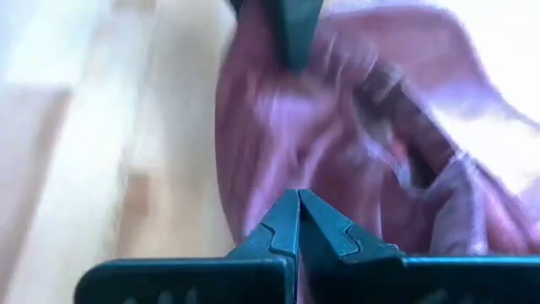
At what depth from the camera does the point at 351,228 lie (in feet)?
0.235

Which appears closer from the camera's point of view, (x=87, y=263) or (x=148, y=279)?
(x=148, y=279)

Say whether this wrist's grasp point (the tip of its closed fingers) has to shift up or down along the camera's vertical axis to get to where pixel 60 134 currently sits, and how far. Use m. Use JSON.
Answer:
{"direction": "up", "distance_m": 0.030}

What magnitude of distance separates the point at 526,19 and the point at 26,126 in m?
0.417

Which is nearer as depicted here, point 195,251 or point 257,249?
point 257,249

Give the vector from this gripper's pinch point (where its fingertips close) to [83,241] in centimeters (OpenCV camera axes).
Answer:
(-11.6, 3.0, 3.9)

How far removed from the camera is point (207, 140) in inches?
7.02

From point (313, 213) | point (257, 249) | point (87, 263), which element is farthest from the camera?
point (87, 263)

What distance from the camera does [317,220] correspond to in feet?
0.251

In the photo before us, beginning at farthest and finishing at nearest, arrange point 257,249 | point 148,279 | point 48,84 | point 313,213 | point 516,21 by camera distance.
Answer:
point 516,21 > point 48,84 > point 313,213 > point 257,249 > point 148,279

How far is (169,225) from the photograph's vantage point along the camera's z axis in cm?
15.6

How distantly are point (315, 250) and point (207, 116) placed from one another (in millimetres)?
133

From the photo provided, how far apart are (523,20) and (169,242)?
0.355 metres

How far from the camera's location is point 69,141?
170mm

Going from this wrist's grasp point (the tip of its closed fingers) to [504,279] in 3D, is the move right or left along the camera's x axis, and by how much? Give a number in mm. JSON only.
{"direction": "right", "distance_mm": 19}

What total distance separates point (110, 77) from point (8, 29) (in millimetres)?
89

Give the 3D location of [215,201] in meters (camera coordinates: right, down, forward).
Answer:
(-0.035, 0.029, 0.164)

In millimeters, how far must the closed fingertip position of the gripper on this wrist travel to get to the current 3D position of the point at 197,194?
80

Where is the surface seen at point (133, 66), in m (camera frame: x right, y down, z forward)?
(-0.102, -0.063, 0.196)

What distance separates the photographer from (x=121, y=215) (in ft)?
0.510

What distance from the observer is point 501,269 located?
35 mm

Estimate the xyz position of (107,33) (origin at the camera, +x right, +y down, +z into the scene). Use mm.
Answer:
(-127, -91, 206)

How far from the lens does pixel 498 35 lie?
0.799 ft

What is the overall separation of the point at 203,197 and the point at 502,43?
0.930 ft

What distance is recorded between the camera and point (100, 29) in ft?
0.680

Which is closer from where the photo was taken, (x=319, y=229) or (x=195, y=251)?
(x=319, y=229)
